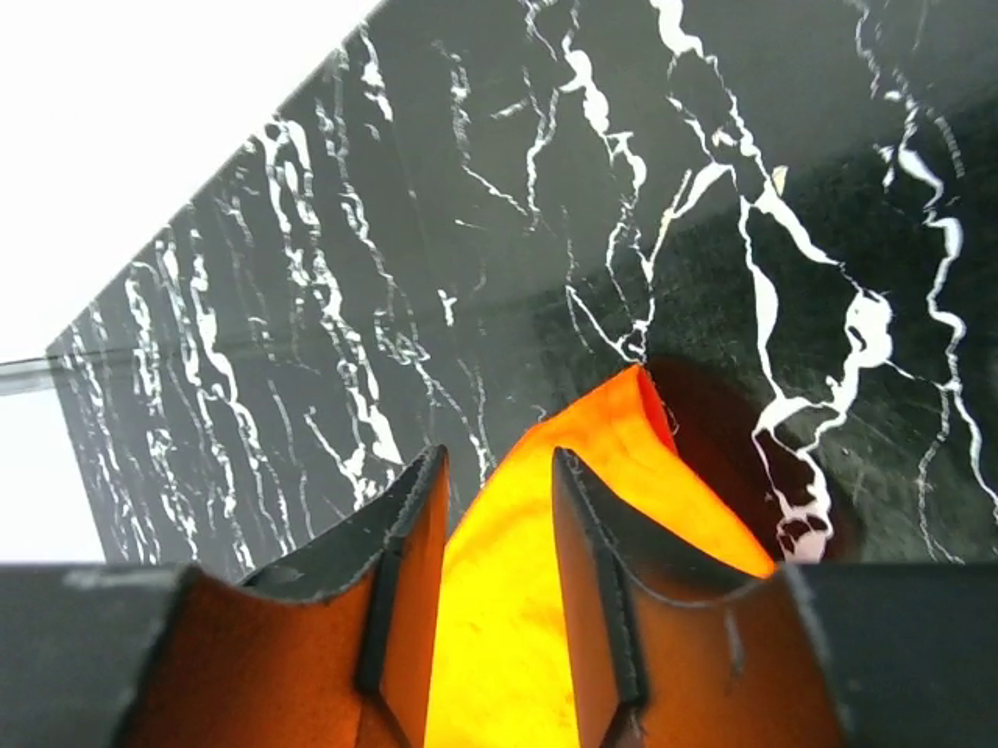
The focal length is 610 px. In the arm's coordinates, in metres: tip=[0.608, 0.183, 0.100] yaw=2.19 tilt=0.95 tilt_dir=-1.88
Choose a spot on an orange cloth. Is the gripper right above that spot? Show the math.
Orange cloth: at (501, 689)
Where the gripper would land: (626, 415)
Gap right in the picture ≈ -0.071 m
Gap up in the picture ≈ -0.143 m
Picture right, in the arm's axes = (cos(yaw), sin(yaw)) = (cos(2.19), sin(2.19)) = (-0.580, 0.814)
Picture up, in the arm's axes = (-sin(yaw), cos(yaw)) = (-0.814, -0.580)
Move = gap right * picture right + gap up * picture up = -0.071 * (-0.580, 0.814) + (-0.143) * (-0.814, -0.580) = (0.158, 0.025) m
New position = tip + move = (0.608, 0.183) + (0.158, 0.025) = (0.766, 0.208) m
Length of the move = sqrt(0.158^2 + 0.025^2) = 0.160 m
Lined up (within 0.02 m)? 0.160 >= 0.02, so no
